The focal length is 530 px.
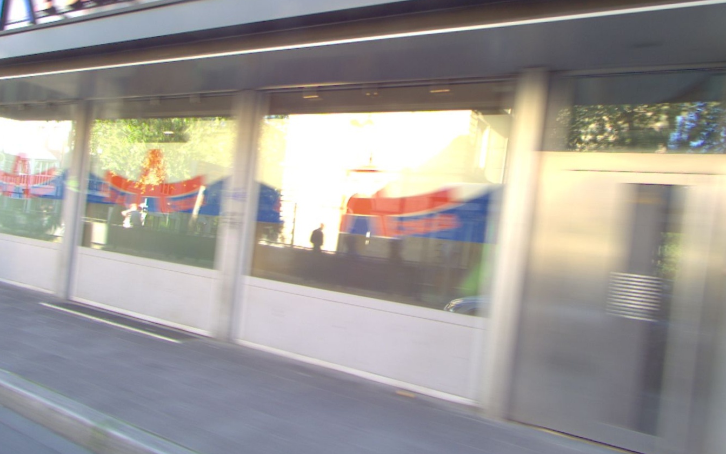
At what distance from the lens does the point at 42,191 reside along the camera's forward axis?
8.44m

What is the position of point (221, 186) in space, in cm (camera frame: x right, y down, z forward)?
(-177, -48, 664)

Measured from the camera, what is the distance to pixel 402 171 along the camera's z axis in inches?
213

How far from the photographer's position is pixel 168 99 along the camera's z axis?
7345 mm

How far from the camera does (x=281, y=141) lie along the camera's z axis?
6271 mm

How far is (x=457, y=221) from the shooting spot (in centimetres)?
515

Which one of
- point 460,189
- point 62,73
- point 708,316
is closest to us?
point 708,316

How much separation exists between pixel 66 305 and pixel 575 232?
6.84m

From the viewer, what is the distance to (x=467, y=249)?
5054 millimetres

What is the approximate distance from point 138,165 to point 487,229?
199 inches

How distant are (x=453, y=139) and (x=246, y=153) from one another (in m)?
2.53

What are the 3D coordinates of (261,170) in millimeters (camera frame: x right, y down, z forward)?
(-1218, -642, 6374)

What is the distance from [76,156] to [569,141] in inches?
271

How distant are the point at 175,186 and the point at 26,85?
106 inches

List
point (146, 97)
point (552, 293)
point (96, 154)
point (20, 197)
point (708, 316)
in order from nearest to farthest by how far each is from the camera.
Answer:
1. point (708, 316)
2. point (552, 293)
3. point (146, 97)
4. point (96, 154)
5. point (20, 197)

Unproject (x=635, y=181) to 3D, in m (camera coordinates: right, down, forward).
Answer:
(2.16, -0.34, 4.35)

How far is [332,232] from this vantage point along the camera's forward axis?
19.0 ft

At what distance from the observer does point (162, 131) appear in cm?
956

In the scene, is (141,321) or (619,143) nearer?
(619,143)

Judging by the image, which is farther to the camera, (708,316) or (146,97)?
(146,97)

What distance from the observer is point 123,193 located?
24.8 ft

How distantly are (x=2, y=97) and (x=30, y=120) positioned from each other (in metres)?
1.49

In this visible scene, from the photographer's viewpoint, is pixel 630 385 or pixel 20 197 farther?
pixel 20 197
